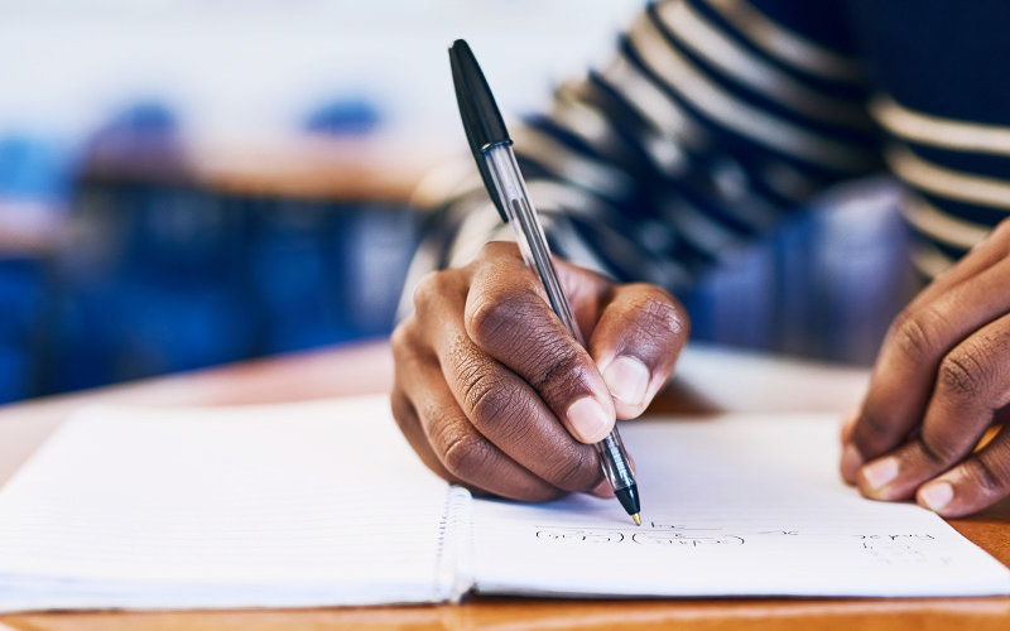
> The ballpoint pen at (525, 229) length, in m?
0.143 m.
> What's the real length of the pen clip, longest dimension, in m?
0.052 m.
